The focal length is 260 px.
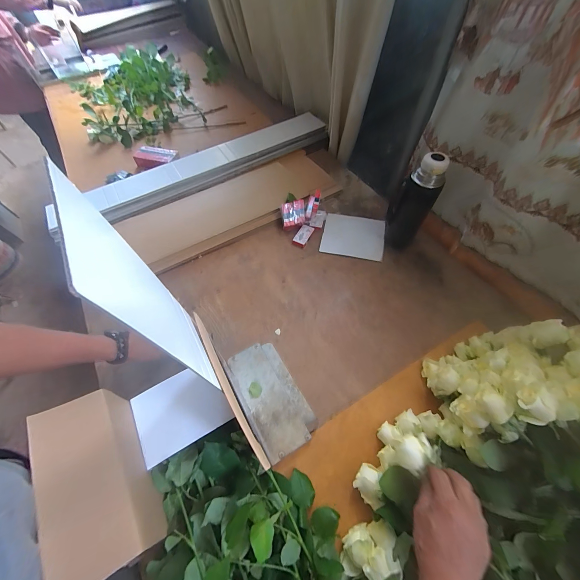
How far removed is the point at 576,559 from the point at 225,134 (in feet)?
4.44

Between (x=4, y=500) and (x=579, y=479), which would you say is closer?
(x=4, y=500)

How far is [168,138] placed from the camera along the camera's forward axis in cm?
100.8

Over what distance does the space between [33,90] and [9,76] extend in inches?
4.10

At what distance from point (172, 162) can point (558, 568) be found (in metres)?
1.21

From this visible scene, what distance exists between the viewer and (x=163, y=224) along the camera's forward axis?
2.616 feet

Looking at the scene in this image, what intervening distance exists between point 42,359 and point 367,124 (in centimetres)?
99.6

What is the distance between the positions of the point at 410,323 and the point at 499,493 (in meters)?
0.32

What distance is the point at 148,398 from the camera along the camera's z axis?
0.46 metres

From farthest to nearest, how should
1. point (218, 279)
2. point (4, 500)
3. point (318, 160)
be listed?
point (318, 160) > point (218, 279) > point (4, 500)

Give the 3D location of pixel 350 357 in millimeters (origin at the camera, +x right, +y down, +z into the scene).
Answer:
(133, 148, 572)

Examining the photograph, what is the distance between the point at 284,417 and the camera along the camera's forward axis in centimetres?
50.6

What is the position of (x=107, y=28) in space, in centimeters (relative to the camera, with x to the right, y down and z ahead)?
(-98.7, -142.0, 142.2)

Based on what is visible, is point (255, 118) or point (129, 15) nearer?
point (255, 118)

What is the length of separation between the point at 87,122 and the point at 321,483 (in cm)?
131.7

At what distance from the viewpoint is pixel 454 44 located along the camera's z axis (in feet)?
1.69

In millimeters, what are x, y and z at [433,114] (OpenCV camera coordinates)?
(345, -424, 632)

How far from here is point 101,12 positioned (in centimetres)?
140.1

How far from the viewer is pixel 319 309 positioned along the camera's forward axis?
63.7cm

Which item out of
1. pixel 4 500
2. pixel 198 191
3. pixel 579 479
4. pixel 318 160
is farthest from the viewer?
pixel 318 160

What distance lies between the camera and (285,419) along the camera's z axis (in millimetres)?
504

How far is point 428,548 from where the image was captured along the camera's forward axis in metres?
0.31

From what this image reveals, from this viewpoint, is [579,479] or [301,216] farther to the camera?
[301,216]
